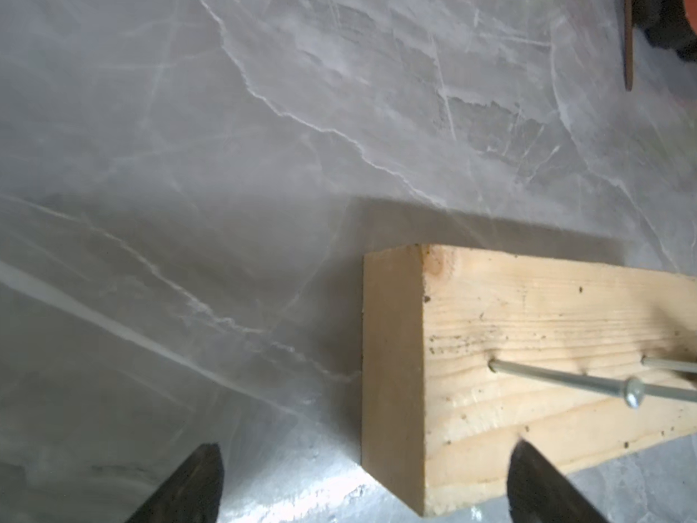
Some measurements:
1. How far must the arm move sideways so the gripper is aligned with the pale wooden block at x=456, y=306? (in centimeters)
3.1 centimeters right
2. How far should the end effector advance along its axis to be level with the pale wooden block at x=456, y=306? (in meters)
0.042 meters
